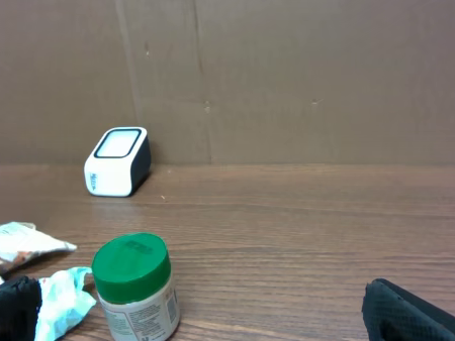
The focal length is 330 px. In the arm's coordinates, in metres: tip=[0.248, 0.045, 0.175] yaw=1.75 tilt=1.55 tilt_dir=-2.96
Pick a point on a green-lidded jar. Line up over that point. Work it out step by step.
Green-lidded jar: at (131, 262)
Spot straight below the gripper: below the image
Gap right in the image ≈ -0.076 m
Gap up in the image ≈ 0.145 m
Image right, in the arm's axes = (cos(yaw), sin(yaw)) = (cos(1.75), sin(1.75)) = (-0.178, 0.984)
Image up, in the arm's axes = (-sin(yaw), cos(yaw)) = (-0.984, -0.178)
Move = gap right × image right + gap up × image up = -0.076 × (-0.178, 0.984) + 0.145 × (-0.984, -0.178) = (-0.129, -0.101) m
Target = tip + move = (0.248, 0.045) + (-0.129, -0.101) = (0.119, -0.056) m
Length of the move = √((-0.129)² + (-0.101)²) = 0.164 m
Lined up before the move (within 0.02 m)? 0.164 ≥ 0.02, so no
